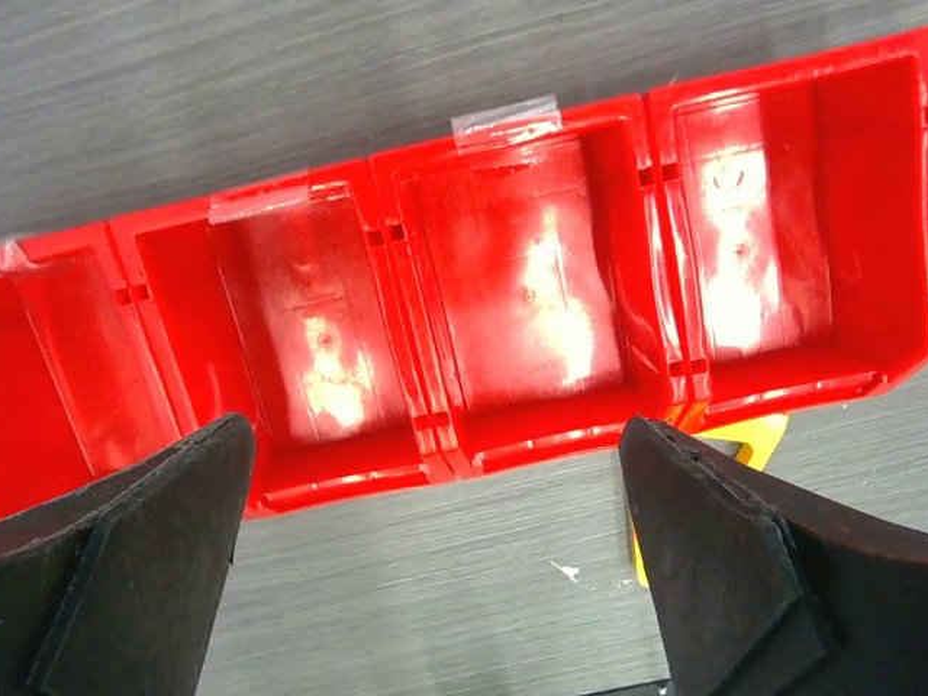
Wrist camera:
Q1. The red tray near (170, 329): how far in front of the fingers, along the direction the hand points? No need to be exact.
A1. 12 centimetres.

Q2. Do I correct left or right to get aligned with the red tray near (170, 329)?
A2. Left.

